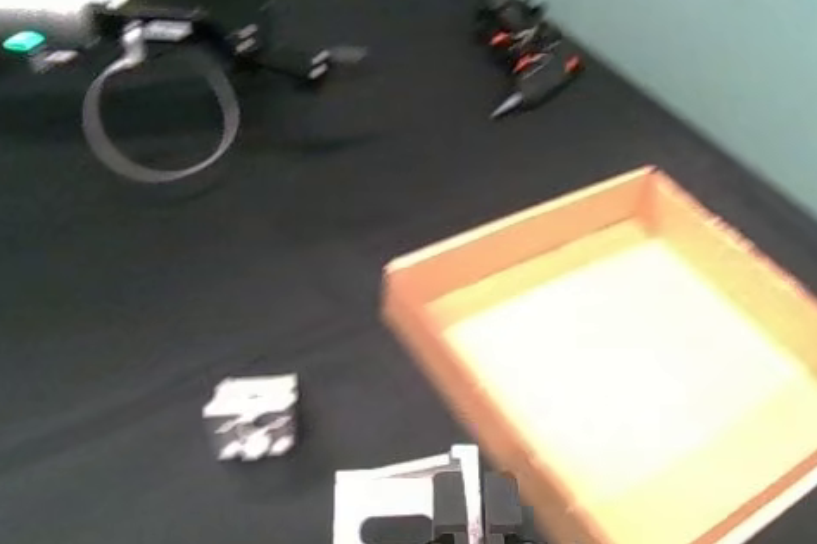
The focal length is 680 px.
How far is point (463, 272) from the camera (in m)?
0.396
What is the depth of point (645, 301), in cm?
41.5
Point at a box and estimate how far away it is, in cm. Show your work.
Pixel: (662, 387)
Edge pixels: (537, 207), (779, 516)
Size in pixels = √((779 − 537)² + (516 − 207)²) = 392 px
True size ≈ 20.2 cm
Distance = focal length × true size ÷ size in pixels = 680 × 20.2 ÷ 392 = 35.0 cm
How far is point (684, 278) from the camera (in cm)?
43.2
